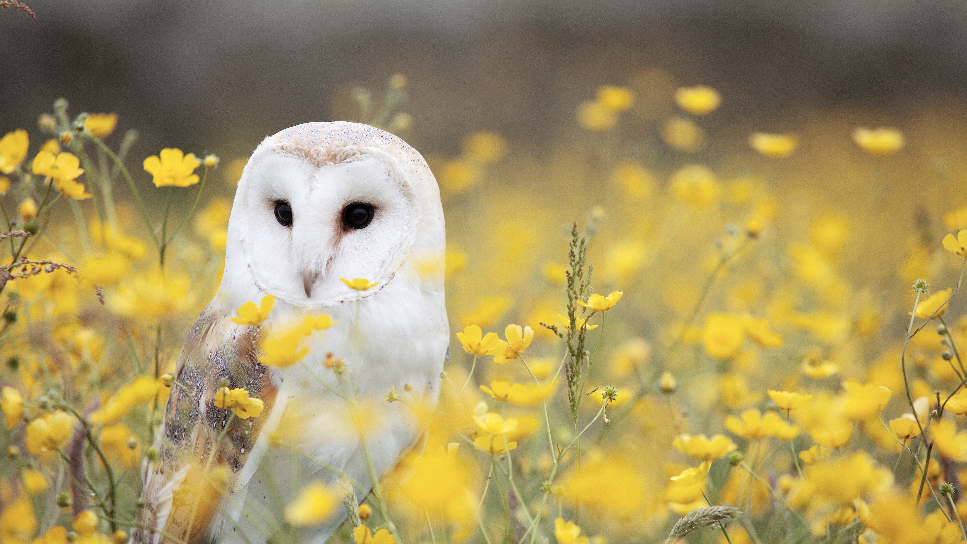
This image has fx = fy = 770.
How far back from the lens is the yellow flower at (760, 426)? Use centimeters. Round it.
31 centimeters
